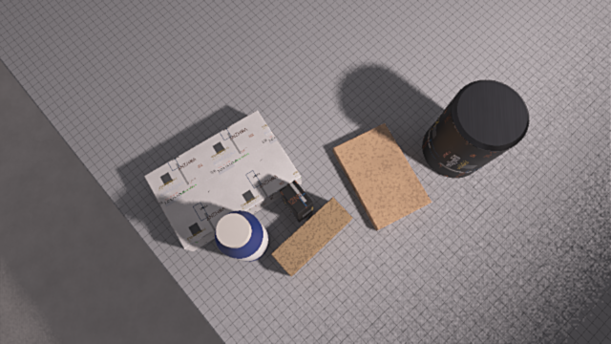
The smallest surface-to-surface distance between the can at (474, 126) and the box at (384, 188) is 23 millimeters.
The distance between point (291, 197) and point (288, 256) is 66 millimeters.
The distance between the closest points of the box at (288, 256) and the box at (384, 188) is 21 millimeters.
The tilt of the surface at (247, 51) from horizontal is 0°.
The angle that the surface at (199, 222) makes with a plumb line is 90°.
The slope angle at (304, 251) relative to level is 0°.
